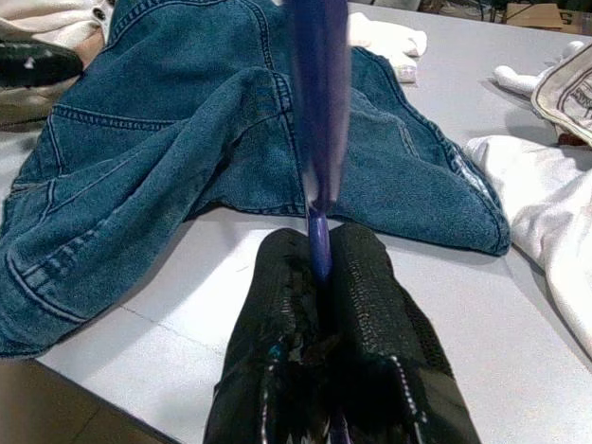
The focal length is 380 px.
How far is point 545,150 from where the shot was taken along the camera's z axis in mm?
295

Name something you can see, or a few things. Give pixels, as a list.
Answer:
- purple hanger [317, 107]

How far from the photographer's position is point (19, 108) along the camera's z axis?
1.022 ft

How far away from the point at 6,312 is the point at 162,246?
0.076 m

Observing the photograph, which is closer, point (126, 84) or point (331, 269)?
point (331, 269)

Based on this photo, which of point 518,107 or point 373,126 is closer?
point 373,126

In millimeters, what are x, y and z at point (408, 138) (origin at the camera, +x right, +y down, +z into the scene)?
(90, -67, 305)

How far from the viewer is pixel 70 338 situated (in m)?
0.183

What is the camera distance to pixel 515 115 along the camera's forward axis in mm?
377

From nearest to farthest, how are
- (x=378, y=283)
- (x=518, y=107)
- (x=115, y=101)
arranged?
(x=378, y=283) < (x=115, y=101) < (x=518, y=107)

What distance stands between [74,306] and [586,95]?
1.303 feet

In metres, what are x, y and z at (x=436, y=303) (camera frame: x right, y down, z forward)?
(0.079, 0.046, 0.217)

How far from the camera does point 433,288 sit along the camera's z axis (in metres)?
0.224

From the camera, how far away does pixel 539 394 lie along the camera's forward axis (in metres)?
0.181

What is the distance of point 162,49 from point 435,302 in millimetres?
273

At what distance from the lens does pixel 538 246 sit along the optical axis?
0.767ft

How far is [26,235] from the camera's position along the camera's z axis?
18.0cm

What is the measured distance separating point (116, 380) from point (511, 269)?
22.8cm
